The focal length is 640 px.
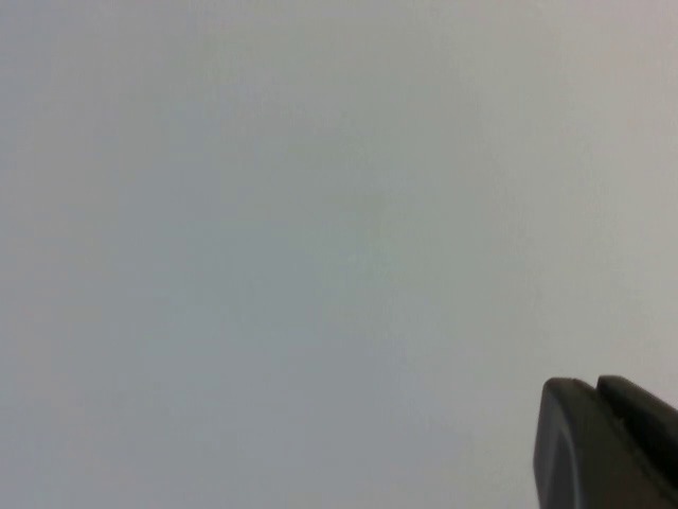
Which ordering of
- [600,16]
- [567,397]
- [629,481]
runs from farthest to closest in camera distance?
[600,16]
[567,397]
[629,481]

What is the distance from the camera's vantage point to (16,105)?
36.9cm

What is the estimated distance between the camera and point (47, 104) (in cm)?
36.8

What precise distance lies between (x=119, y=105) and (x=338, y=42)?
13.0 cm

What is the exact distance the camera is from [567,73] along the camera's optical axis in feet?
1.19

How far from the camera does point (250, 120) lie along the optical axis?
0.37m

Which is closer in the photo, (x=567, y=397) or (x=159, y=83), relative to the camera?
(x=567, y=397)

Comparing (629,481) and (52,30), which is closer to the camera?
(629,481)

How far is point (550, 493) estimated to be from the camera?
10.4cm

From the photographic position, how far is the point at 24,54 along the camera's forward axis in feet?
1.20

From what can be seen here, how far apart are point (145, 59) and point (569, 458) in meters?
0.34

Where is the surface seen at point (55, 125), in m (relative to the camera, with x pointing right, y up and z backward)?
(-0.160, 0.078, -0.369)

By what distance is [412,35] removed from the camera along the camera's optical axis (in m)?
0.36

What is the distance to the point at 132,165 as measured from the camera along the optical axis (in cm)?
37.1

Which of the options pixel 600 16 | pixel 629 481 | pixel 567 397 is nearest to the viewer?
pixel 629 481

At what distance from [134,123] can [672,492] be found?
34.8 centimetres

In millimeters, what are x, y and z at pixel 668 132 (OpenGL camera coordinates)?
(189, 74, -366)

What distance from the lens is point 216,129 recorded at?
0.37m

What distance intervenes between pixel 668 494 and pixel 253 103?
32.7 centimetres

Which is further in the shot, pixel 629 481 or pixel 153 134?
pixel 153 134

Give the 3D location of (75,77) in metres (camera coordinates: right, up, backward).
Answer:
(-0.147, 0.105, -0.366)

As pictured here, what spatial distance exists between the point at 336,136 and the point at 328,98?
22 millimetres

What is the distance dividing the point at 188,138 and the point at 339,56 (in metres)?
0.10
